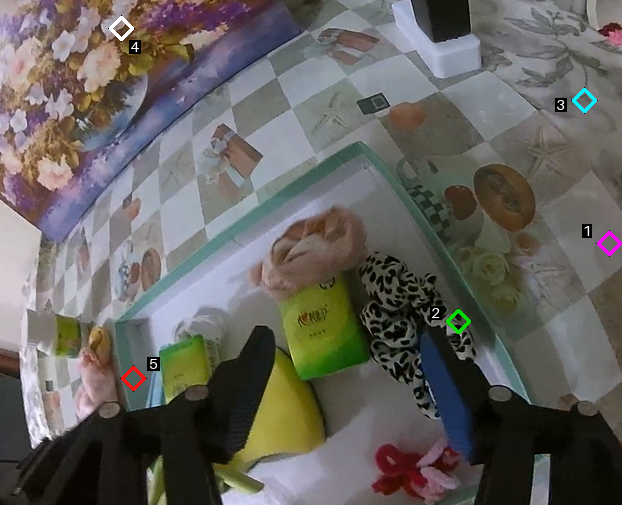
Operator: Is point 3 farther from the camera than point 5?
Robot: No
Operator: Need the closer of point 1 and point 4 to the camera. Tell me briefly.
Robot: Point 1, it seems.
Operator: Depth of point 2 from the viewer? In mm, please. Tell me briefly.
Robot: Around 145 mm.
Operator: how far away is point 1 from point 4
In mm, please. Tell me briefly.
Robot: Close to 536 mm.
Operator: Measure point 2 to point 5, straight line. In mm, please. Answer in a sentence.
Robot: It comes to 288 mm.
